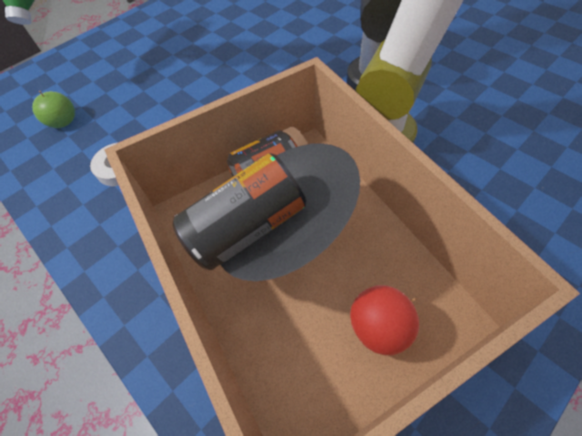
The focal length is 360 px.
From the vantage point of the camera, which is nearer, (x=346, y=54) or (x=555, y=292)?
(x=555, y=292)

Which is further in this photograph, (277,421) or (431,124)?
(431,124)

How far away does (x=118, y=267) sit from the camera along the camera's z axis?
0.473 metres

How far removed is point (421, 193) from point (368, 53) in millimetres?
275

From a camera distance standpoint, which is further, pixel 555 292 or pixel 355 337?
pixel 355 337

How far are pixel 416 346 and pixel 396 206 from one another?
175 millimetres

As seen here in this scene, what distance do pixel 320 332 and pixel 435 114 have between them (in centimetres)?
40.3

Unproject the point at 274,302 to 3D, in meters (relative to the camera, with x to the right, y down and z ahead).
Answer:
(-0.020, 0.102, 0.432)

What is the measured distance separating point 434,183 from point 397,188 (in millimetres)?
70

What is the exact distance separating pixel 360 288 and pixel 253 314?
0.436 feet

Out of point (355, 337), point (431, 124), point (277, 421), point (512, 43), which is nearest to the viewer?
point (277, 421)

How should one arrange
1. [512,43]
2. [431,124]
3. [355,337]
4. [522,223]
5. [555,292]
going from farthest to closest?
[512,43], [431,124], [522,223], [355,337], [555,292]

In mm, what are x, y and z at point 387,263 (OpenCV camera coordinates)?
(122, 58, 449)

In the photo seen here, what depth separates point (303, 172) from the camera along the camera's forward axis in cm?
41.3

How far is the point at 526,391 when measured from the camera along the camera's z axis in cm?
36.8

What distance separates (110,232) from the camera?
19.83 inches

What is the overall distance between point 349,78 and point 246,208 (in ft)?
1.248

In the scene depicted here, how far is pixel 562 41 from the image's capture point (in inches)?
26.24

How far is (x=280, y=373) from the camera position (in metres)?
0.389

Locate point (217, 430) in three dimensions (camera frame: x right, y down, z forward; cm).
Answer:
(-7.5, 21.8, 36.7)

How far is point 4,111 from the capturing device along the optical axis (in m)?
0.659

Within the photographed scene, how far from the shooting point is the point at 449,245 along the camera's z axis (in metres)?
0.410

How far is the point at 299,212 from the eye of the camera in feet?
1.241
